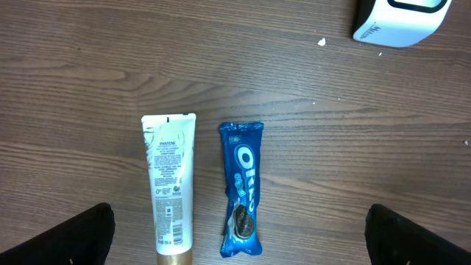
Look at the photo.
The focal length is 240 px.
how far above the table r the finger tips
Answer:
25.9 cm.
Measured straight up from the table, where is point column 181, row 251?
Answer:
4.2 cm.
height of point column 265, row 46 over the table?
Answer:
0.0 cm.
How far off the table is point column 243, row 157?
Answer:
3.6 cm.
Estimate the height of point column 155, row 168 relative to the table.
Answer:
2.7 cm.
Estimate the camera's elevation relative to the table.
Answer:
35.3 cm.
